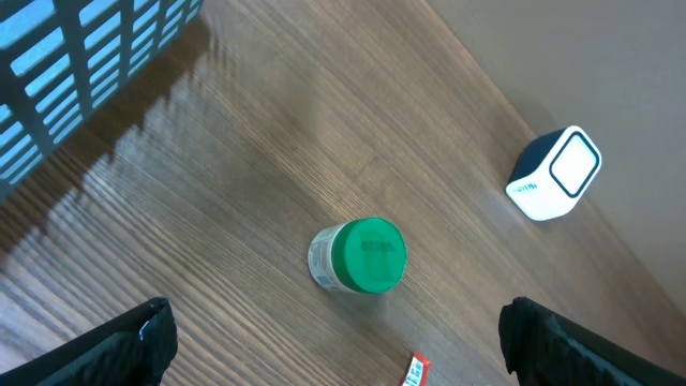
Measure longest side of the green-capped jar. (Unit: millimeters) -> 97 millimetres.
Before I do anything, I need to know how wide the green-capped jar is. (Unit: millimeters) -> 61 millimetres.
